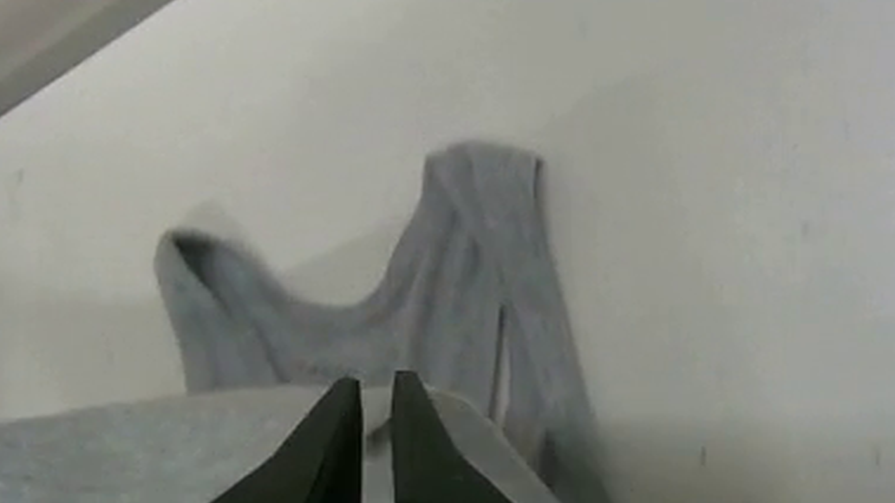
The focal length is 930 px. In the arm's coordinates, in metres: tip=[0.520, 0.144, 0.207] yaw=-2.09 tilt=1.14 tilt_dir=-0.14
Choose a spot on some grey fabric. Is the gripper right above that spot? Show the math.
Grey fabric: pixel (464, 303)
Going straight down, the gripper lands at: (763, 391)
Error right in the image ≈ -0.110 m
Error up in the image ≈ 0.036 m
Image right, in the arm's axes = (cos(yaw), sin(yaw)) = (cos(-2.09), sin(-2.09)) = (-0.496, -0.868)
Image up, in the arm's axes = (-sin(yaw), cos(yaw)) = (0.868, -0.496)
Move = error right × image right + error up × image up = -0.110 × (-0.496, -0.868) + 0.036 × (0.868, -0.496) = (0.086, 0.078) m
Target = tip + move = (0.520, 0.144) + (0.086, 0.078) = (0.606, 0.222) m
Distance to move = √(0.086² + 0.078²) = 0.116 m
Lined up (within 0.02 m)? 0.116 ≥ 0.02, so no
